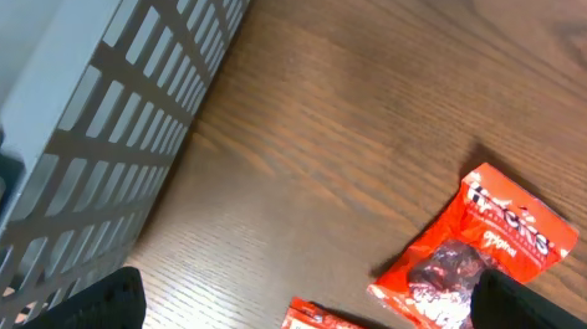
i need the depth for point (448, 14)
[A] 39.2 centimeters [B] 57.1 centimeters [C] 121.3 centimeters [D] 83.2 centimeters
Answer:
A
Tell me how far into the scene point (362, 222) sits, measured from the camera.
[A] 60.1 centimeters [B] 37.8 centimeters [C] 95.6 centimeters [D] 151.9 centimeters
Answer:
B
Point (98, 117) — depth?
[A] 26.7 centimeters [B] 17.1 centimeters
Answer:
B
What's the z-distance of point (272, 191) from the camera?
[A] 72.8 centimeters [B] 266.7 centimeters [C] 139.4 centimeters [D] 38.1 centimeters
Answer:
D
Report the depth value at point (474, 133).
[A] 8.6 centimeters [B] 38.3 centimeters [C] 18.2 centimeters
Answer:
B
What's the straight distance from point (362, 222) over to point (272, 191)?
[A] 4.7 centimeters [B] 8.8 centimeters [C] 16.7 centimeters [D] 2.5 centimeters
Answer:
B
